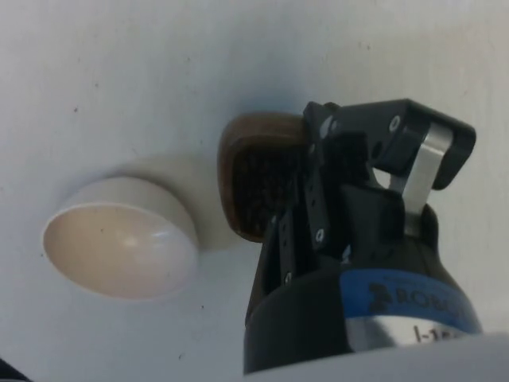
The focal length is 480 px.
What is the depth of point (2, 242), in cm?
45.3
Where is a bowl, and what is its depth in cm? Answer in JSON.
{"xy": [121, 239], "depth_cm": 42.4}
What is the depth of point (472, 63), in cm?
30.4
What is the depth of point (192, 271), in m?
0.39
